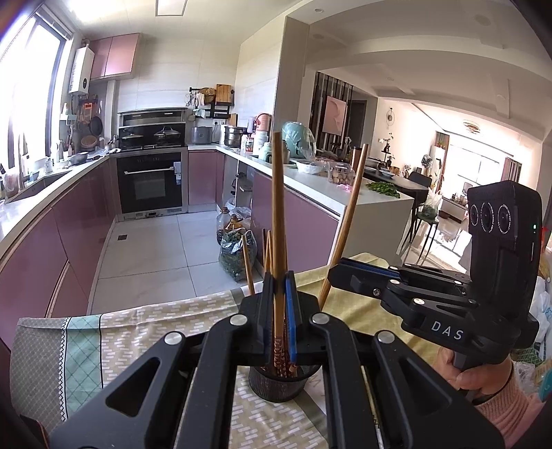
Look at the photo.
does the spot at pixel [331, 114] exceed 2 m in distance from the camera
Yes
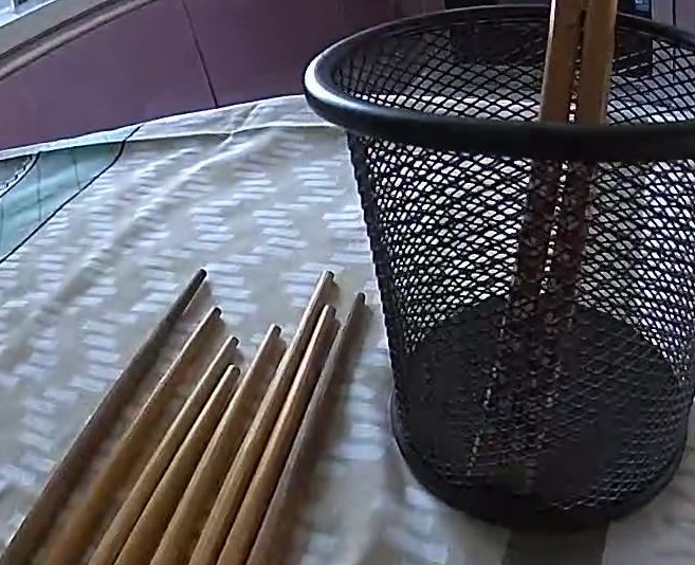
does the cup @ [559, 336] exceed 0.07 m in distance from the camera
Yes
